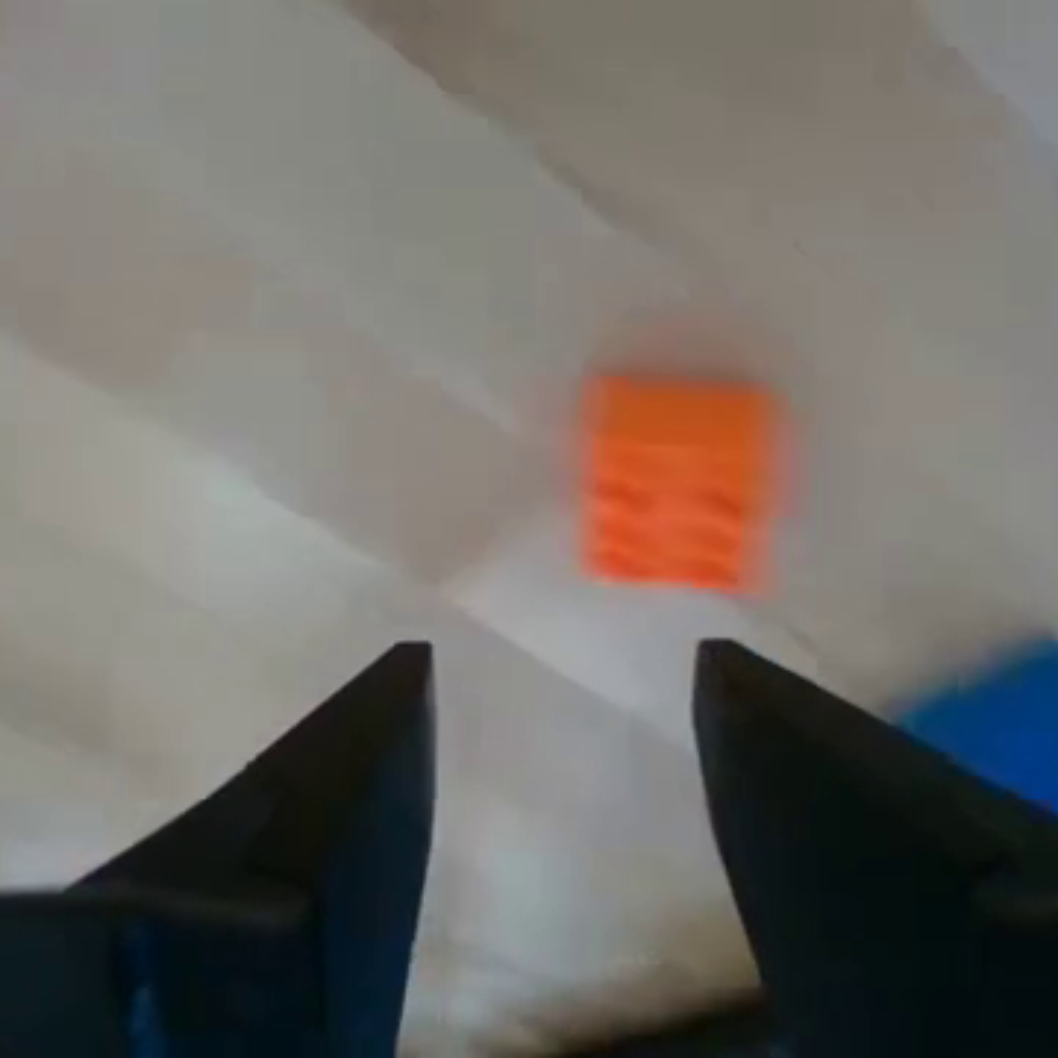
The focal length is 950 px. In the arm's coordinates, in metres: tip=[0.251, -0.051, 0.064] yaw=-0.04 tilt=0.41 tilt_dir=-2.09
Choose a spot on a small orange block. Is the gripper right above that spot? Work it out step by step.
Small orange block: pixel (680, 436)
Spot straight below the gripper: (642, 339)
Gap right in the picture ≈ 0.008 m
Gap up in the picture ≈ -0.008 m
Picture right, in the arm's axes = (cos(yaw), sin(yaw)) = (cos(-0.04), sin(-0.04)) = (0.999, -0.040)
Picture up, in the arm's axes = (-sin(yaw), cos(yaw)) = (0.040, 0.999)
Move = gap right · picture right + gap up · picture up = 0.008 · (0.999, -0.040) + (-0.008) · (0.040, 0.999) = (0.008, -0.008) m
Target = tip + move = (0.251, -0.051) + (0.008, -0.008) = (0.259, -0.059) m
Length of the move = √(0.008² + (-0.008)²) = 0.011 m
Lined up (within 0.02 m)? 0.011 < 0.02, so yes
